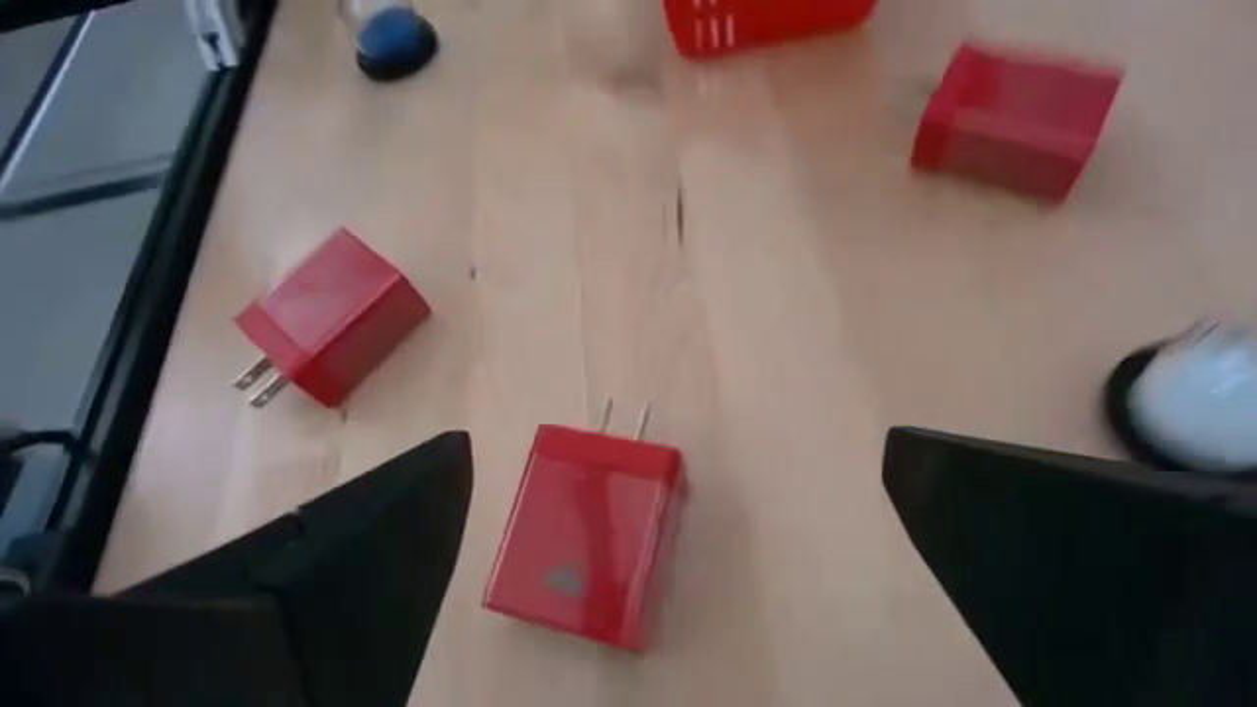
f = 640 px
Operator: Would a ruler show the red plug-shaped cube as wider than 0.9 inches?
Robot: yes
Operator: Give me the range from the camera to the red plug-shaped cube. Measure in inches.
Robot: 7 inches
